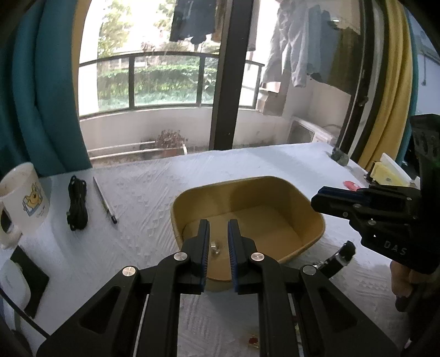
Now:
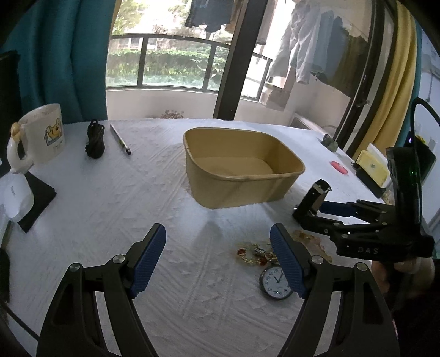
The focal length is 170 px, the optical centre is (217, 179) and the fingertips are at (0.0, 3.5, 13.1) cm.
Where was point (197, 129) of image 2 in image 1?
[187, 192]
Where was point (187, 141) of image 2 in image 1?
[175, 216]
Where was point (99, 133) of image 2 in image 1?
[80, 197]
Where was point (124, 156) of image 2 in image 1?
[110, 225]
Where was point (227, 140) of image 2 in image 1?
[226, 194]
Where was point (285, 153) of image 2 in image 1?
[299, 201]
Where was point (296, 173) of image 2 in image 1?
[314, 238]
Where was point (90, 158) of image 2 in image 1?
[74, 229]
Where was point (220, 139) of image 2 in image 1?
[217, 195]
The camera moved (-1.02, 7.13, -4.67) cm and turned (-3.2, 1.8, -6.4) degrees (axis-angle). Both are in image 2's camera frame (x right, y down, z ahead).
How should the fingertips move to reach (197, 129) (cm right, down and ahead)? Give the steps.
In image 1: (187, 192)
Lens distortion: small
Without the rotation = (187, 192) rotated by (3.2, -1.8, 6.4) degrees = (181, 179)
Parallax in y = 179 - 129 = 50 px
Pixels from centre = 179 - 179 = 0 px
Depth = (focal length · move down - pixels from centre · move ahead) / parallax = (170 · 7.13 - 0 · (-4.67)) / 50 = (1212.1 - 0) / 50 = 1212.1 / 50 = 24.2 cm
Right of the camera ≈ -3.1 cm
Down from the camera ≈ -7.4 cm
From the fingertips = (right, down, depth) - fingertips = (-3.1, -7.4, 24.2) - (0.0, 3.5, 13.1) = (-3.1, -10.9, 11.1) cm
Is that point where the fingertips would close? no
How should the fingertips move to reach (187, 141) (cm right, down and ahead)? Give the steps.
In image 1: (175, 216)
Lens distortion: small
Without the rotation = (175, 216) rotated by (3.2, -1.8, 6.4) degrees = (166, 201)
Parallax in y = 201 - 141 = 60 px
Pixels from centre = 201 - 179 = 22 px
Depth = (focal length · move down - pixels from centre · move ahead) / parallax = (170 · 7.13 - 22 · (-4.67)) / 60 = (1212.1 - (-102.74)) / 60 = 1314.84 / 60 = 21.9 cm
Right of the camera = (x - centre x) · depth / focal length = (187 - 217) · 21.9 / 170 = -3.9 cm
Down from the camera = (y - centre y) · depth / focal length = (141 - 179) · 21.9 / 170 = -4.9 cm
From the fingertips = (right, down, depth) - fingertips = (-3.9, -4.9, 21.9) - (0.0, 3.5, 13.1) = (-3.9, -8.4, 8.8) cm
Is that point where the fingertips would close? no
